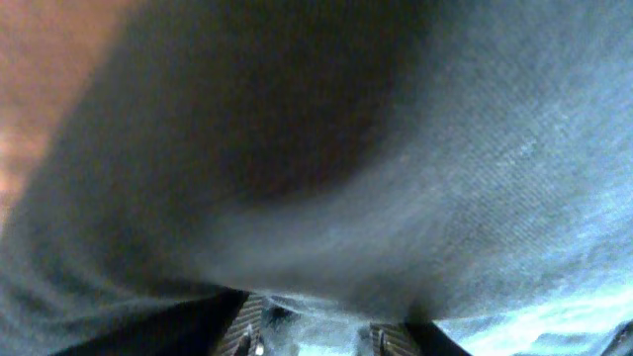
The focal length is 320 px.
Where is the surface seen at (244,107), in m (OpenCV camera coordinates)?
(-0.013, -0.013, 0.060)

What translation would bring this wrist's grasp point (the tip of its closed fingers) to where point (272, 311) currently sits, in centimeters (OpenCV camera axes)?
(-1.3, 0.7, 0.4)

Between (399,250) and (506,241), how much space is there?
0.03m

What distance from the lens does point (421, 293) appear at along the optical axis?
3.38 inches

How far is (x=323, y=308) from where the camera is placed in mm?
89

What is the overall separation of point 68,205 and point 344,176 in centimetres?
6.1

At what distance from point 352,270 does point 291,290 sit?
0.68 inches

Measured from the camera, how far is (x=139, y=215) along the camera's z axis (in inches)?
2.86

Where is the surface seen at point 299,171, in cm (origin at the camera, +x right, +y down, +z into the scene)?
(-0.4, -0.1, 6.6)

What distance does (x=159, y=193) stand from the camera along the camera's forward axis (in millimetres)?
70

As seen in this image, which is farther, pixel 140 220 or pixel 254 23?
pixel 140 220

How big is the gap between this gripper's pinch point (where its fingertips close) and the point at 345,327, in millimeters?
18

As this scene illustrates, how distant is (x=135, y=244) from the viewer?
0.252 ft

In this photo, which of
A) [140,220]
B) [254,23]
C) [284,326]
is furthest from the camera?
[284,326]

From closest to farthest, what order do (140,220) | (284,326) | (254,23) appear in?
(254,23), (140,220), (284,326)

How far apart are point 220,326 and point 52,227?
4.6 centimetres

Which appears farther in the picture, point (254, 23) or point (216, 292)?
point (216, 292)

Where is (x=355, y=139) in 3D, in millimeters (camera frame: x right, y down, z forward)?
(7, -8, 62)

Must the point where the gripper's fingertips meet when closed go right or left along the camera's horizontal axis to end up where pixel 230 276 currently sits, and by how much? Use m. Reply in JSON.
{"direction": "left", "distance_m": 0.021}

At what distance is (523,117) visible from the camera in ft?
0.20

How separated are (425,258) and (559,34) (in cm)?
5.3

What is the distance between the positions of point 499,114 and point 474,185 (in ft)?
0.05

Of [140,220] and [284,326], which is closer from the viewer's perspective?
[140,220]

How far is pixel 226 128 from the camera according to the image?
6.2 cm

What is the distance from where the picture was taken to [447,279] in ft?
0.28

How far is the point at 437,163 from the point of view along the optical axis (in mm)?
66
